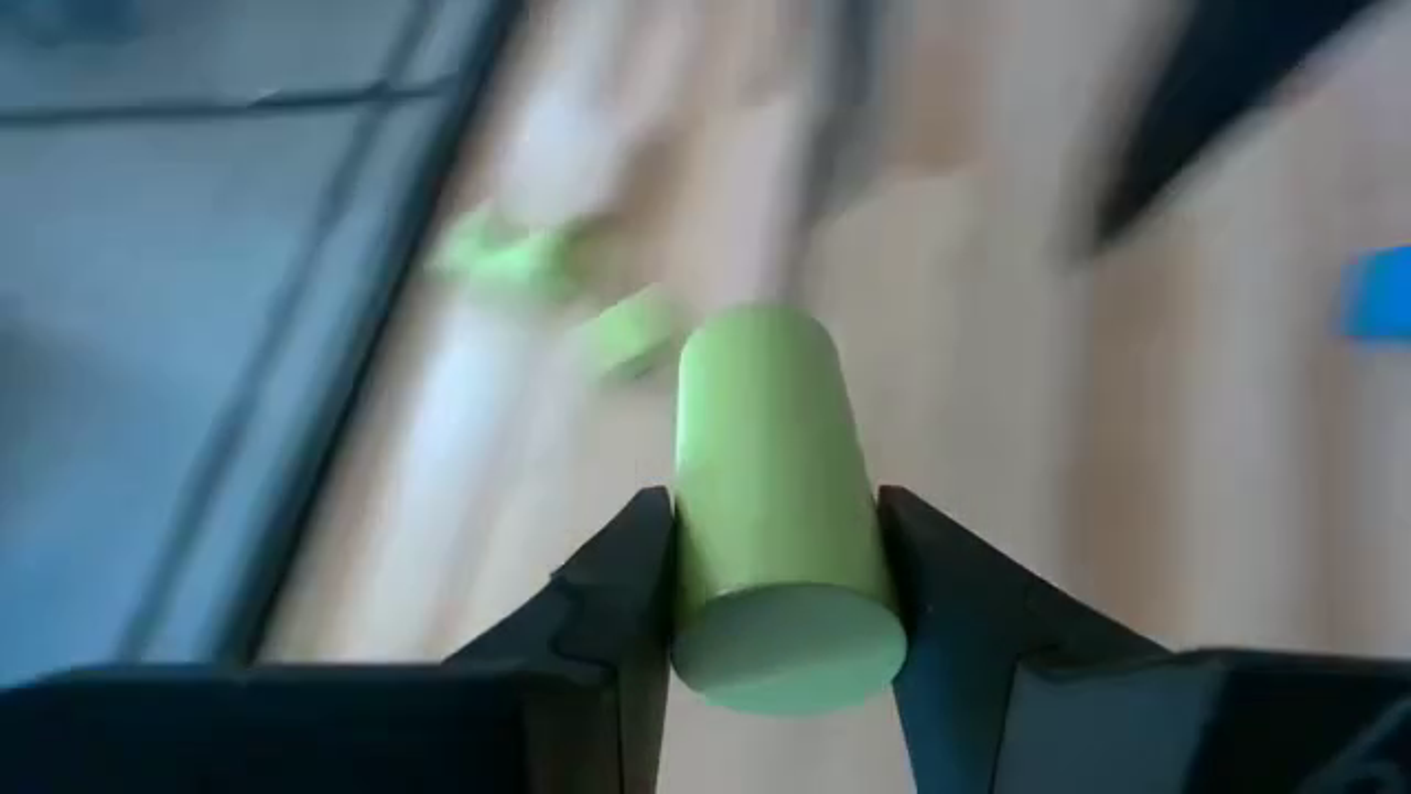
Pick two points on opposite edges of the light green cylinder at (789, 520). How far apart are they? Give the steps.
Actual size ≈ 6.4 cm
Edge pixels: (789, 307), (789, 713)
Apparent size = 713 − 307 = 406 px
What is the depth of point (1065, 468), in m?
0.252
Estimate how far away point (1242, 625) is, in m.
0.219
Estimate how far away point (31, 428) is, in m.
1.933
